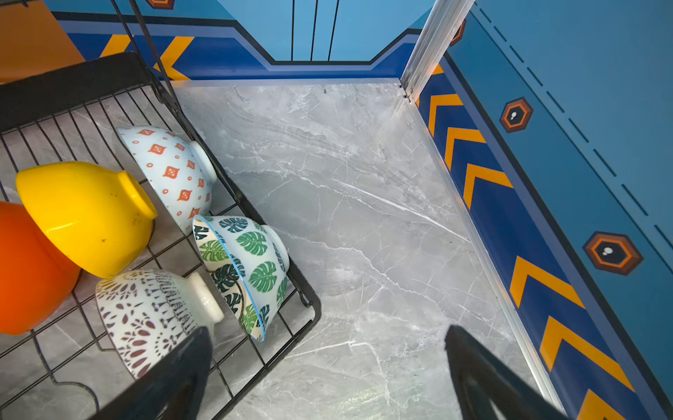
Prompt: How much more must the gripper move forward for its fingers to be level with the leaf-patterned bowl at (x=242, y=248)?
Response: Still 8.9cm.

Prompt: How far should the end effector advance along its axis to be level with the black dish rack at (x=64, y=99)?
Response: 26.6cm more.

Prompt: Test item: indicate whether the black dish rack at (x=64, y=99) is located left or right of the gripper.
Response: It's left for the black dish rack at (x=64, y=99).

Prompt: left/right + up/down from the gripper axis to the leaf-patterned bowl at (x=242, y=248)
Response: It's 7.0cm to the left and 2.4cm down.

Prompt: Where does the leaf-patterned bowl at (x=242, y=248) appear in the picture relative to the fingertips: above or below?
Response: In the picture, the leaf-patterned bowl at (x=242, y=248) is above the fingertips.

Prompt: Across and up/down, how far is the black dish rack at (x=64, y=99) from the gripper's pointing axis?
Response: It's 34.9cm to the left and 6.6cm up.

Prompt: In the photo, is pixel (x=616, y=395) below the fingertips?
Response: Yes.

